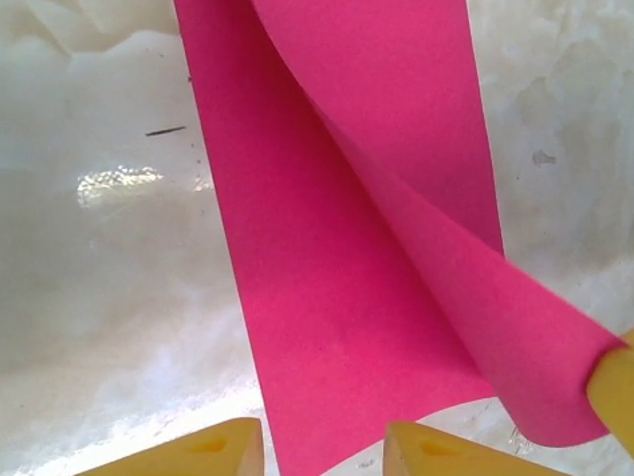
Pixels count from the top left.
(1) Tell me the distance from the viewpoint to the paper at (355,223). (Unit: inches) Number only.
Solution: 6.5
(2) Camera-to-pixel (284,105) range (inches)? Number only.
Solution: 5.9
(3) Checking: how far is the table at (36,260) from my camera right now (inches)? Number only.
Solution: 4.8
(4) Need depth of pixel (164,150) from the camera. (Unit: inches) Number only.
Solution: 5.3
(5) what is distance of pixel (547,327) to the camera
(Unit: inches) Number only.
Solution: 4.4
